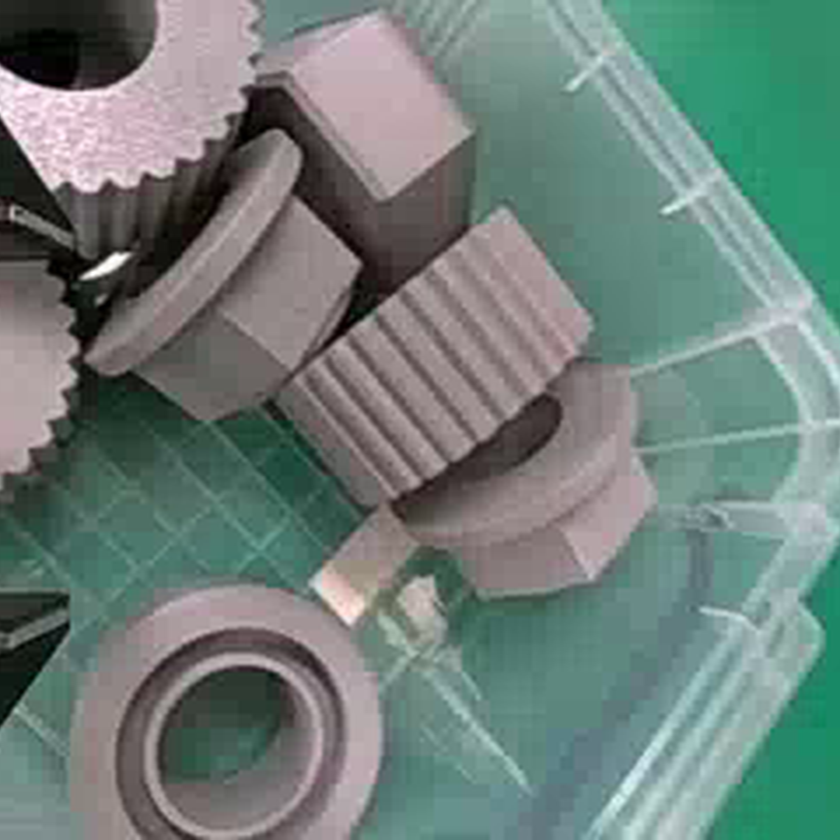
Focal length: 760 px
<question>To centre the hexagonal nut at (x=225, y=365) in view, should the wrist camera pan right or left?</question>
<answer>left</answer>
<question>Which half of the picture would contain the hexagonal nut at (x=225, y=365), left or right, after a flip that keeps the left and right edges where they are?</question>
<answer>left</answer>
